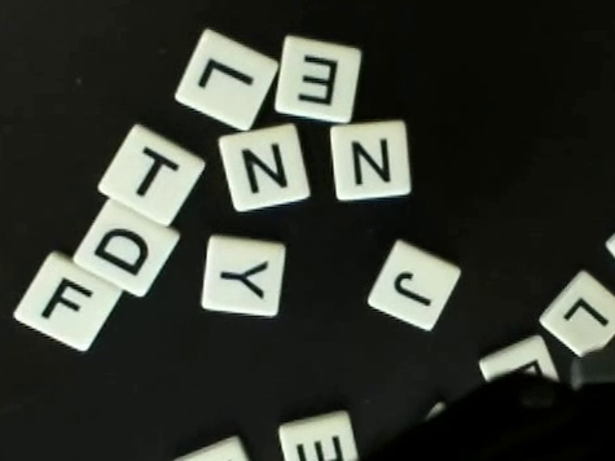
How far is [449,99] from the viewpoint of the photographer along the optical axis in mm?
236

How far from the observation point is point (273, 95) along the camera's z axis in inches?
9.33

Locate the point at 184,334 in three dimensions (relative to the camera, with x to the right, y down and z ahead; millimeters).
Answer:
(-30, 26, 251)

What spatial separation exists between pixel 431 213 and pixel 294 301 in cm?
4.2

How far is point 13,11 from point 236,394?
0.347 ft

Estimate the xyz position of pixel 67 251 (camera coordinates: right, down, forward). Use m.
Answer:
(-0.056, 0.005, 0.247)

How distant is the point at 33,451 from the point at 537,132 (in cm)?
15.0

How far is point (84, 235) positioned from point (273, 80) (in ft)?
0.193

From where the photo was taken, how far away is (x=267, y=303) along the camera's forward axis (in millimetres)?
248

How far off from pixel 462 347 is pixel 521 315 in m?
0.018

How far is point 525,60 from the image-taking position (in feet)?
0.765

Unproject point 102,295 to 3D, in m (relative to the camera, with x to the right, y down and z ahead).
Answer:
(-0.048, 0.016, 0.248)

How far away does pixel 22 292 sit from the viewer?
0.249 metres

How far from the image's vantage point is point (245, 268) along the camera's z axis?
24.6cm

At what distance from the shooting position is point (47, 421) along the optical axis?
25.7 centimetres

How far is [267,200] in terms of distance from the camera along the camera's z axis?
0.241m

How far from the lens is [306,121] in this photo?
0.238 metres

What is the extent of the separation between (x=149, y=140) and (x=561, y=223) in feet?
0.343
